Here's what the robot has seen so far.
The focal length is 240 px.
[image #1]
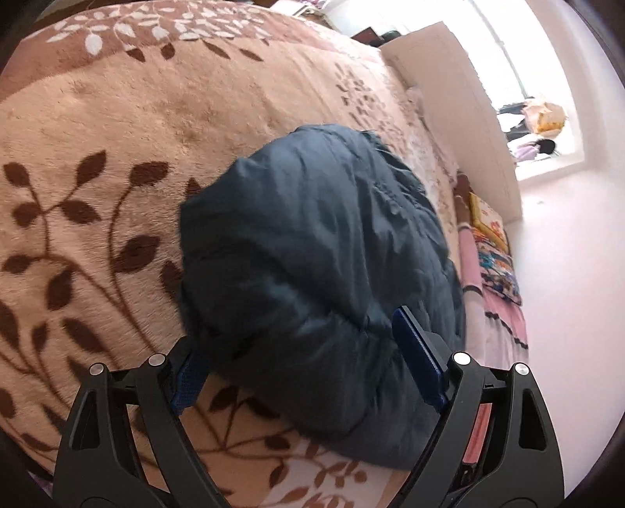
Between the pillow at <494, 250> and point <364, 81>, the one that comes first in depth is point <364, 81>.
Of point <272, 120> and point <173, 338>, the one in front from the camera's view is point <173, 338>.
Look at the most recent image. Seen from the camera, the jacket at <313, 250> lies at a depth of 10.0 centimetres.
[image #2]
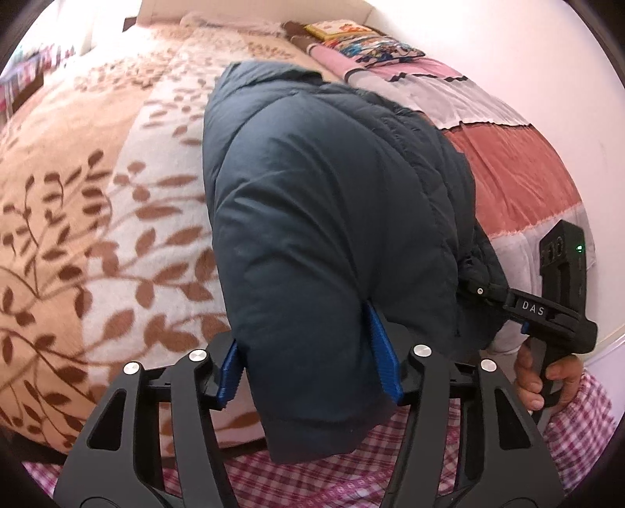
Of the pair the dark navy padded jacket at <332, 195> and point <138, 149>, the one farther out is point <138, 149>.
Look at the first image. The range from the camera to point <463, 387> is 5.5 centimetres.
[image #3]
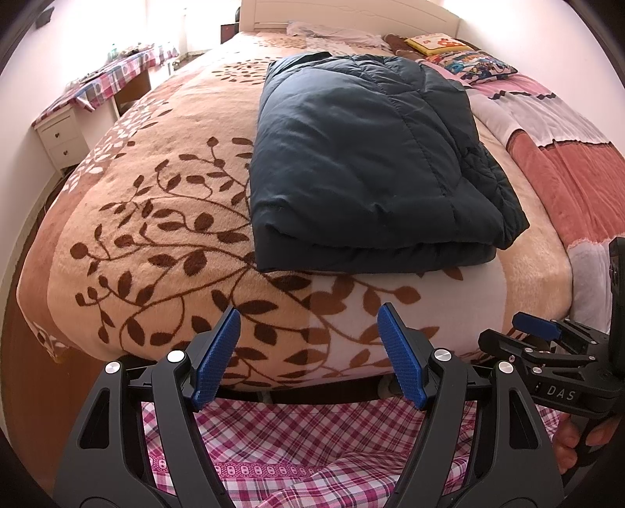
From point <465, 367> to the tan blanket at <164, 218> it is 28.0 centimetres.
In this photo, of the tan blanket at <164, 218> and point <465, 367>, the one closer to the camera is point <465, 367>.
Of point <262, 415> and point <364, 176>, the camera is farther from point <262, 415>.
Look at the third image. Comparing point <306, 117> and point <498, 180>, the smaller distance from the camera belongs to point <306, 117>.
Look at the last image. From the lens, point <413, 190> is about 15.4 centimetres away.
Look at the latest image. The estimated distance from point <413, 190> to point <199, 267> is 19.2 centimetres.
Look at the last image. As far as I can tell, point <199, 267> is 20.5 centimetres from the camera.
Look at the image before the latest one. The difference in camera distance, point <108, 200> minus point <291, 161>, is 6.2 centimetres.
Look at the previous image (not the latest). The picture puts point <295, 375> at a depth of 9.9 centimetres.
